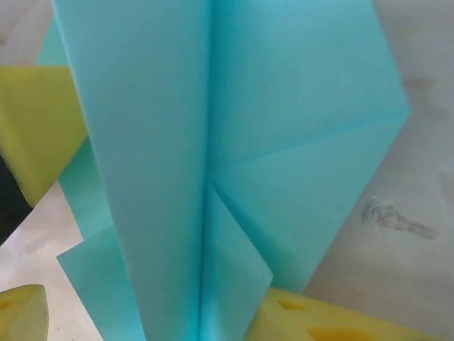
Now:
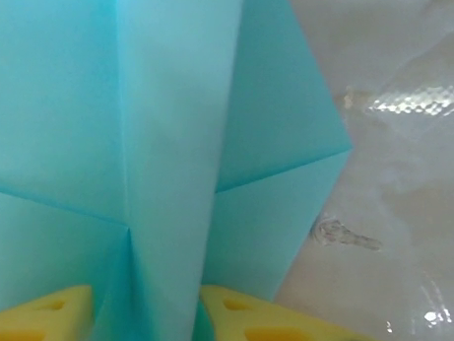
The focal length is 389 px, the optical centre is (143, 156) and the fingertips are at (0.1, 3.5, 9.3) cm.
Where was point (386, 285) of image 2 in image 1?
[441, 276]
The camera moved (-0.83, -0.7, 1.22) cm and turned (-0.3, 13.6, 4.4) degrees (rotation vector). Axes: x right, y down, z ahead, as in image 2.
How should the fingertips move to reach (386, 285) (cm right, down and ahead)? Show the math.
Match in image 1: (441, 276)
Lens distortion: small
With the camera's turn undone = (441, 276) rotated by (0.3, -13.6, -4.4) degrees = (321, 241)
Parallax in x = 321 − 386 = -65 px
Pixels from centre = 321 − 143 = 178 px
Depth = (focal length × move right − pixels from centre × move ahead) / parallax = (389 × (-0.83) − 178 × 1.22) / (-65) = (-322.87 − 217.16) / (-65) = -540.03 / (-65) = 8.3 cm
Right of the camera = (x − centre x) × depth / focal length = (386 − 143) × 8.3 / 389 = 5.2 cm
Down from the camera = (y − centre y) × depth / focal length = (285 − 156) × 8.3 / 389 = 2.8 cm
From the fingertips = (right, down, depth) − fingertips = (5.2, 2.8, 8.3) − (0.1, 3.5, 9.3) = (5.1, -0.7, -1.0) cm
Would closing now pinch that exact spot? no
